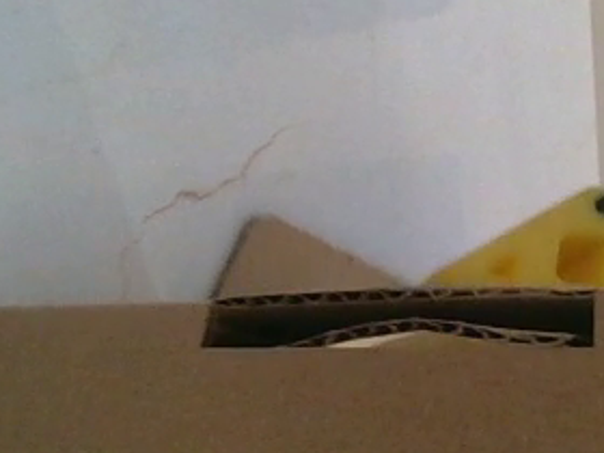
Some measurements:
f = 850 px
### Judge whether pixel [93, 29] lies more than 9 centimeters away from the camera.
Yes

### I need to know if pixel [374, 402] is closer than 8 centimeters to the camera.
No

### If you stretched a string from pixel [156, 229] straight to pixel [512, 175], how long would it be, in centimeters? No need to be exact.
26 centimeters

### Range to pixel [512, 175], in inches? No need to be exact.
17 inches

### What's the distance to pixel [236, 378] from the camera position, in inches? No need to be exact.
5 inches

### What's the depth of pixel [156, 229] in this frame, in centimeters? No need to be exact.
20 centimeters

